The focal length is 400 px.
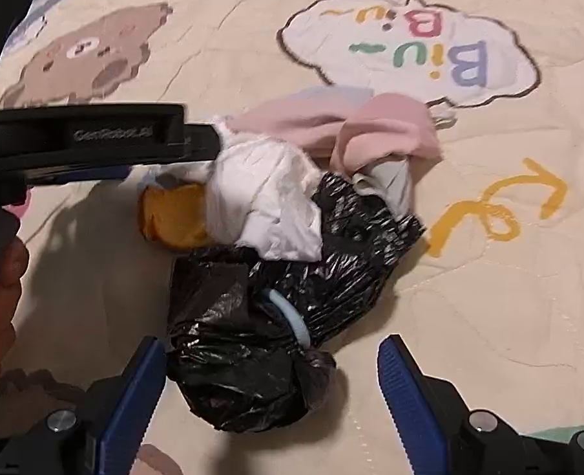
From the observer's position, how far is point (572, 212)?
0.522 feet

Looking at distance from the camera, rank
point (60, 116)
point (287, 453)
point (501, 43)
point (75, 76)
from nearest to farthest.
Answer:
point (60, 116), point (287, 453), point (501, 43), point (75, 76)

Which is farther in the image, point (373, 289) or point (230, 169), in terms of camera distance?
point (230, 169)

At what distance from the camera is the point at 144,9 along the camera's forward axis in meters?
0.382

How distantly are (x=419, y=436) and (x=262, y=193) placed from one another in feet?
0.376

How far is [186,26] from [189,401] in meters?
0.337

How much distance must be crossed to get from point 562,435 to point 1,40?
0.252m

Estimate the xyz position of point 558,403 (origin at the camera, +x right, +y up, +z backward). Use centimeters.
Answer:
(10.4, -6.4, -11.9)

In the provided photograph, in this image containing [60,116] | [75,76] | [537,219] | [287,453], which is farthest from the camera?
[75,76]

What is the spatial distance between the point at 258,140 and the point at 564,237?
0.521 ft

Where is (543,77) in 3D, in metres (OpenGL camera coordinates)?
(0.166, 0.104, -0.207)

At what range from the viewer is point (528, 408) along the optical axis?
12.2cm

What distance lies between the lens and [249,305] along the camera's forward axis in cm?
13.8

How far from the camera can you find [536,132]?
189 mm

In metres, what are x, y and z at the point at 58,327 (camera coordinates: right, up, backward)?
(-0.125, -0.049, -0.183)

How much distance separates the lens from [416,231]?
0.534 feet

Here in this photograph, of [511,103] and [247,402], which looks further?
[511,103]

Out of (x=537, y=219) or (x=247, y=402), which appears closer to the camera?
(x=247, y=402)

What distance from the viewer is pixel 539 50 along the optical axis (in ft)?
0.721

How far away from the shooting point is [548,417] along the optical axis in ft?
0.386

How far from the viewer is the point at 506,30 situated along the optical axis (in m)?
0.237

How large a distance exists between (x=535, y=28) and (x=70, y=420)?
1.158ft

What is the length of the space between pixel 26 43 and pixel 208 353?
57.4cm
